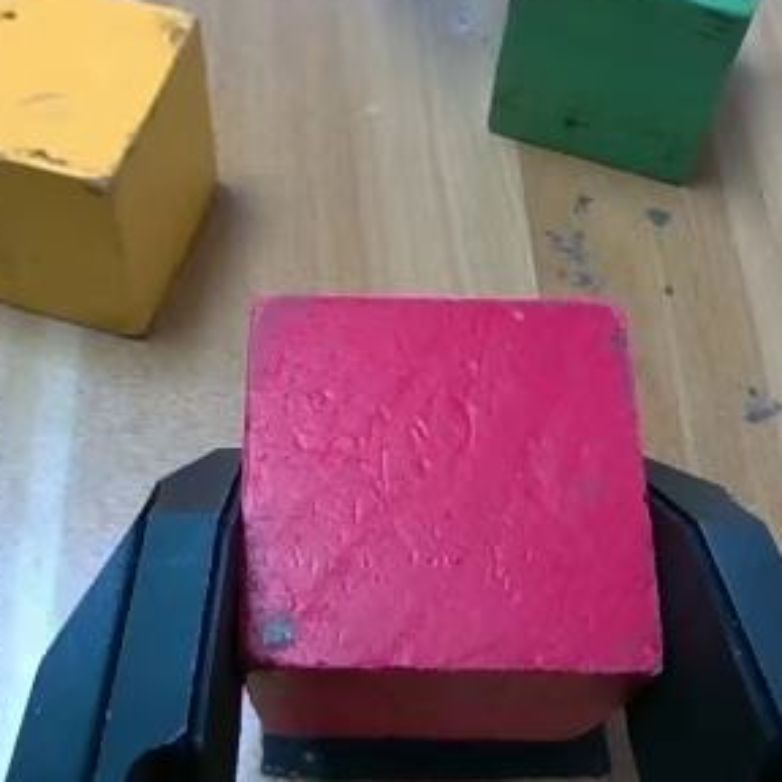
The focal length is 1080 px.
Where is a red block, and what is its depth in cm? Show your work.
Position in the image: (443, 476)
Edge pixels: (245, 516), (647, 522)
Apparent size = sqrt((647 - 245)^2 + (522 - 516)^2) = 402 px
Actual size: about 4.2 cm
Distance = focal length * actual size / apparent size = 1080 * 4.2 / 402 = 11.3 cm
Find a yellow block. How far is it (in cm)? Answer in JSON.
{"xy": [39, 131], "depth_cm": 16.4}
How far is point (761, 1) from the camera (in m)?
0.24
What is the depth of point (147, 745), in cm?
8.1
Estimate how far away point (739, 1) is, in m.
0.18
